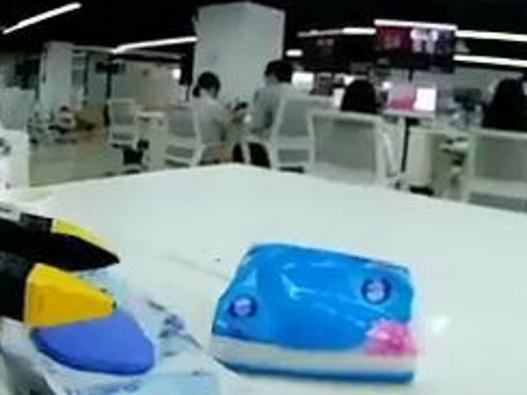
Planning a pinch grasp on the blue package at pixel (301, 311): how wide is it? Round it. That'd be about 3 in.
What would the blue package at pixel (301, 311) measure tip to tip? Round it. Around 5 in, longest side.
what is distance of the blue package at pixel (301, 311) to the camera
Round it. Looks like 11 in.
